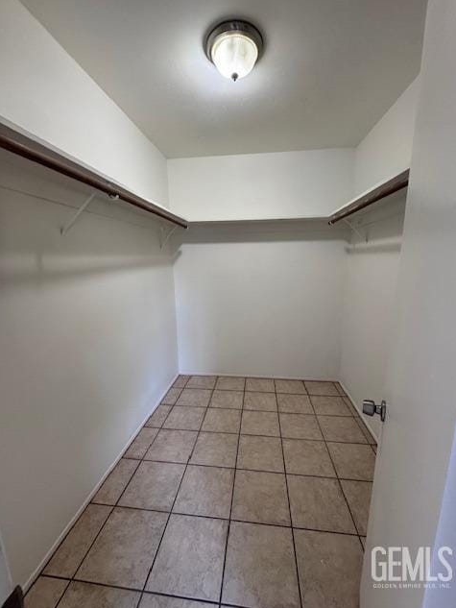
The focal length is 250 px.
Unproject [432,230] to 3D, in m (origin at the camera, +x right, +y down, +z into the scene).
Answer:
(0.45, -0.16, 0.54)

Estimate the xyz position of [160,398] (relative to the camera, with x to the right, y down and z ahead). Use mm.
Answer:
(-666, 932, 2459)

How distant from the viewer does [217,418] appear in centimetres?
217

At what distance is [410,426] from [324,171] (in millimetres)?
2439

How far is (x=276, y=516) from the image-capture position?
4.38 feet

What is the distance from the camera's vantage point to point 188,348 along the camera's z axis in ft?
9.64

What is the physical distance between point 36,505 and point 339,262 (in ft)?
9.10

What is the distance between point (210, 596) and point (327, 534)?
2.03 feet

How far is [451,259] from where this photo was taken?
45cm

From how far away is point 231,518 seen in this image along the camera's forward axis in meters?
1.33

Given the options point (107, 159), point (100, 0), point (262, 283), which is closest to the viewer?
point (100, 0)

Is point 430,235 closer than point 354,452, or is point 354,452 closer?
point 430,235

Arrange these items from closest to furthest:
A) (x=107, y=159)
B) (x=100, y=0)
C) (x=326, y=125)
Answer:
(x=100, y=0)
(x=107, y=159)
(x=326, y=125)

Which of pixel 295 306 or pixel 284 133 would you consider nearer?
pixel 284 133

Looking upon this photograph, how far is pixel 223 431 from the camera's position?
200 cm

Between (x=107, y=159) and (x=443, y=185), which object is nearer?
(x=443, y=185)

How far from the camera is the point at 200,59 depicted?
1305 mm

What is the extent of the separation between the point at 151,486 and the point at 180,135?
2596mm

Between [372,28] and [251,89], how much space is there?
653 mm

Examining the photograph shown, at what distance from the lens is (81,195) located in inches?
53.4

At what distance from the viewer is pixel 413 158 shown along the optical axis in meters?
0.69

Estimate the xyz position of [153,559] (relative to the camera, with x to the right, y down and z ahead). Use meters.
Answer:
(-0.35, 1.19, 1.15)

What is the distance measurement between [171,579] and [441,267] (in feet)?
5.09
